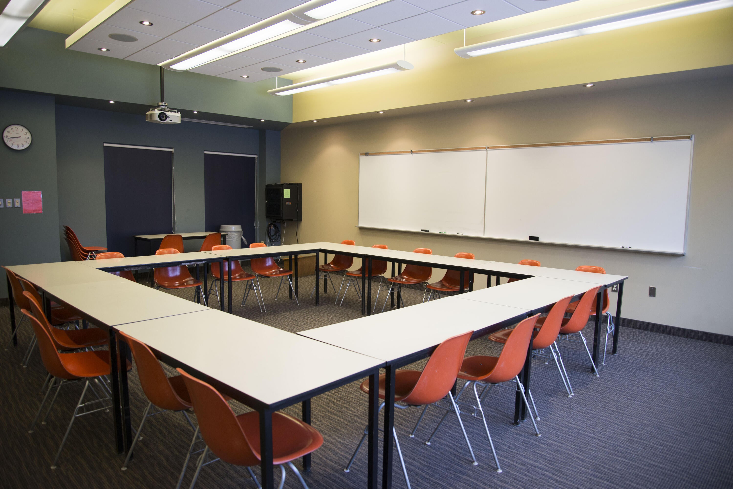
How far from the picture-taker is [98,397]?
10.4 feet

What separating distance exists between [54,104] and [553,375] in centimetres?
711

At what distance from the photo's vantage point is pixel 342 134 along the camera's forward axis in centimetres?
849

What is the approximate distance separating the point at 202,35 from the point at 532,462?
4882mm

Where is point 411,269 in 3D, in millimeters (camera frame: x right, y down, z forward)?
(606, 338, 6184)

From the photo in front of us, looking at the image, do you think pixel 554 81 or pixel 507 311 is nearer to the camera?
pixel 507 311

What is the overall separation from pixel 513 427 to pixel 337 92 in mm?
6201

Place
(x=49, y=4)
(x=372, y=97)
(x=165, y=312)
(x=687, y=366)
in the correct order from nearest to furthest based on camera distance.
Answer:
(x=165, y=312) → (x=687, y=366) → (x=49, y=4) → (x=372, y=97)

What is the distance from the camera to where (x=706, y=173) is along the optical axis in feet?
16.0

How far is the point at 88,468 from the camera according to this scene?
2518mm

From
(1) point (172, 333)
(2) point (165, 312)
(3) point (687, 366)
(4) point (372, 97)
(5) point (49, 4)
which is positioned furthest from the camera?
(4) point (372, 97)

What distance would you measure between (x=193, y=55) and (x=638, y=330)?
6040 millimetres

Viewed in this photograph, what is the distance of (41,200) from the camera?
20.7 feet

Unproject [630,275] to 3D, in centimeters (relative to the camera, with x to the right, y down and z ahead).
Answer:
(312, 36, 543)

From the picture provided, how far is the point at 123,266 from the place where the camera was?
4.58 meters

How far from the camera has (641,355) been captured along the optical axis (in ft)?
14.9

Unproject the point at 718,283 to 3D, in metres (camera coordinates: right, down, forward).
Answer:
(3.73, 0.41, 4.87)

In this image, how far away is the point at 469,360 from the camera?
10.1ft

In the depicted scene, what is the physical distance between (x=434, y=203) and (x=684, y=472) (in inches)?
199

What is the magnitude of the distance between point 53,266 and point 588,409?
5009mm

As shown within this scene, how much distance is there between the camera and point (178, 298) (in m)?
3.31

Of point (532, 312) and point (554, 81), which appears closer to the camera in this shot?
point (532, 312)
